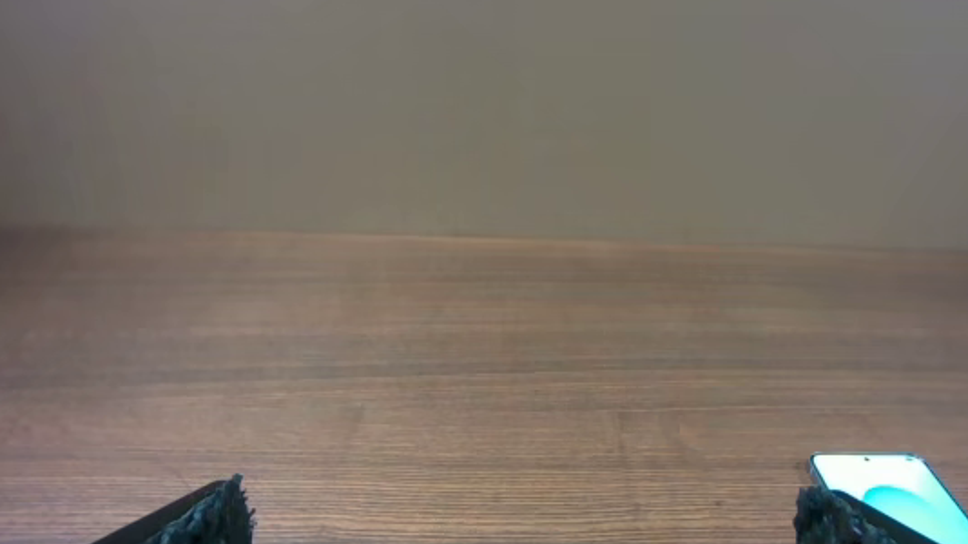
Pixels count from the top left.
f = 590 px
end effector tip to the phone distance (centimeters): 31.8
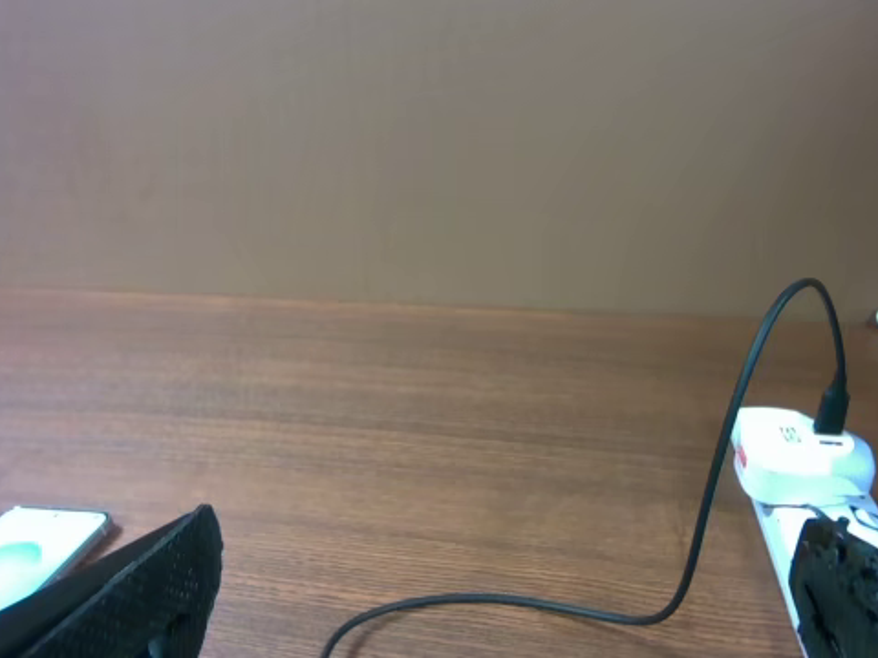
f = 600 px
end effector tip to the phone distance (centimeters): 36.5
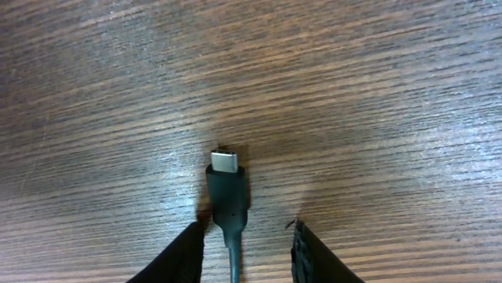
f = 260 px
end effector tip to the black connector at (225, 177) distance (centimeters): 2.9
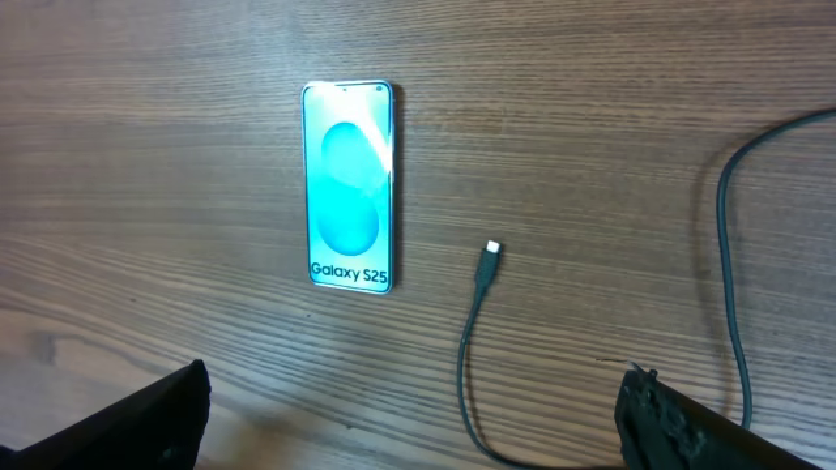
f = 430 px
end effector tip to the phone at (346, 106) distance (centimeters): 23.5
